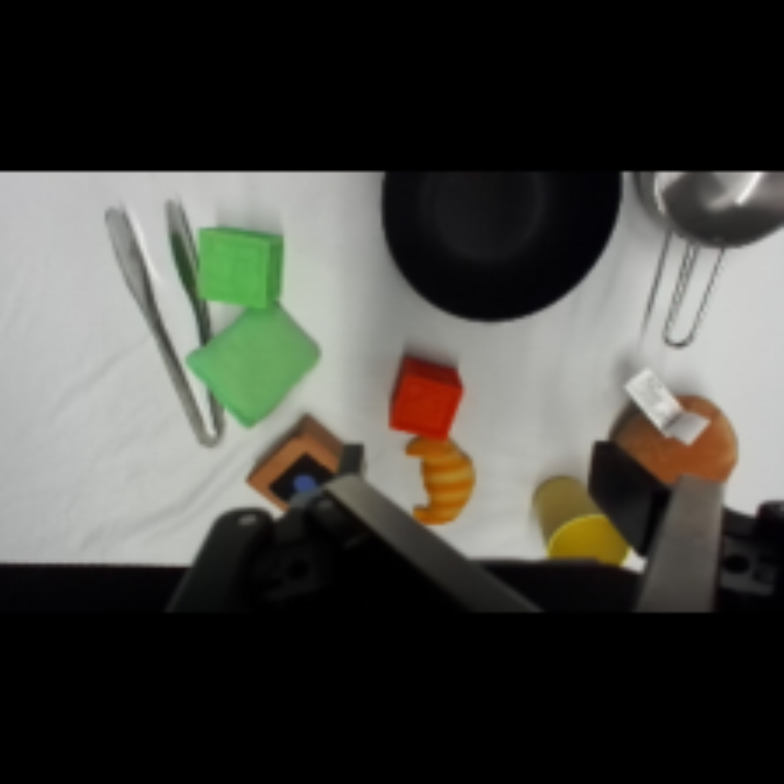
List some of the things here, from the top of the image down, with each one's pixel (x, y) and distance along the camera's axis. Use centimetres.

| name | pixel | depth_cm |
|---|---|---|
| metal strainer | [726, 211] | 36.6 |
| black bowl | [495, 246] | 38.5 |
| metal tongs | [134, 264] | 38.4 |
| green block | [236, 267] | 34.7 |
| green cloth | [253, 365] | 38.2 |
| white paper tag | [645, 390] | 38.8 |
| red block | [428, 397] | 39.0 |
| brown round object | [715, 456] | 39.3 |
| orange wooden block | [309, 456] | 42.7 |
| toy croissant | [449, 477] | 45.0 |
| yellow cup | [572, 526] | 48.0 |

